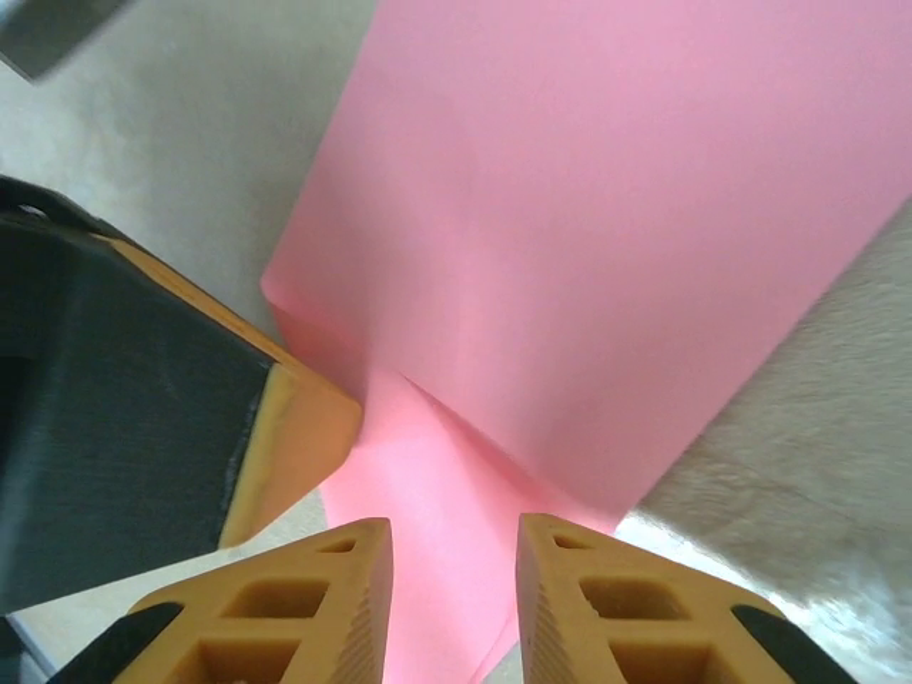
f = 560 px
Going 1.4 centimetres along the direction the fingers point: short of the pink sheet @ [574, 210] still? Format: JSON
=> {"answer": true}
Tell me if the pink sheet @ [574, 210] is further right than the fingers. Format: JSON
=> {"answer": true}
